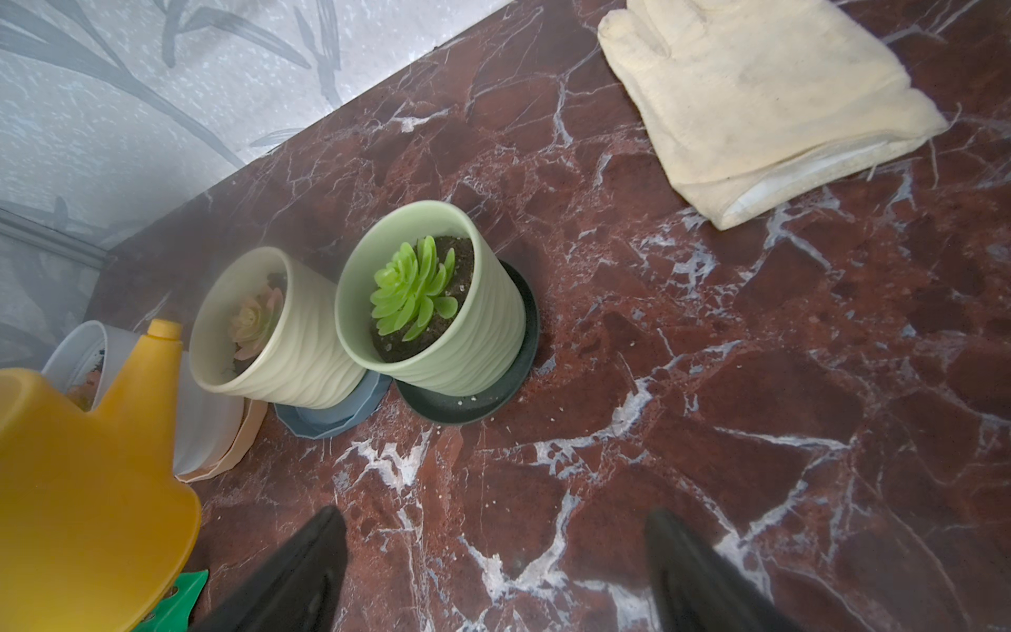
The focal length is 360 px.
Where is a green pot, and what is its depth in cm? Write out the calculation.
Pixel: (472, 354)
Edges: (371, 228), (479, 391)
Span in pixels = √((479 − 371)² + (391 − 228)²) = 196 px
True span ≈ 12.5 cm
Depth = focal length × true span ÷ span in pixels = 360 × 12.5 ÷ 196 = 23.0 cm
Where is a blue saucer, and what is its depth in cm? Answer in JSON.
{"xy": [310, 422], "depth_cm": 31.8}
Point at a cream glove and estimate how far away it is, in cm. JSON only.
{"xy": [774, 97], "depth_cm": 24.8}
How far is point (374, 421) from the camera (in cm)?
30.3
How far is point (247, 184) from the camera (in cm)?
52.7
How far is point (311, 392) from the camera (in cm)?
27.4
